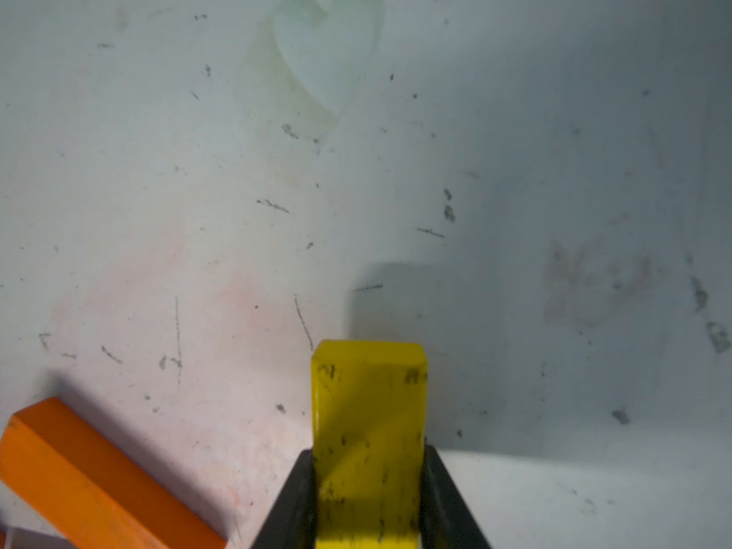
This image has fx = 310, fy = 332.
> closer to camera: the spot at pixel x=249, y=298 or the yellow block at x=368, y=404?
yellow block at x=368, y=404
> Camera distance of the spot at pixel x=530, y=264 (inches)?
3.5
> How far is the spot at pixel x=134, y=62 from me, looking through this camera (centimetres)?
10.4
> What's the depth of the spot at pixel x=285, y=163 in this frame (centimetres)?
9.9
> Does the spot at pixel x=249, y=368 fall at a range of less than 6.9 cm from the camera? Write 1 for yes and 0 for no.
0
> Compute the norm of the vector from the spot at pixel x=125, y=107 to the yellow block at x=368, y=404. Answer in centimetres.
12.2
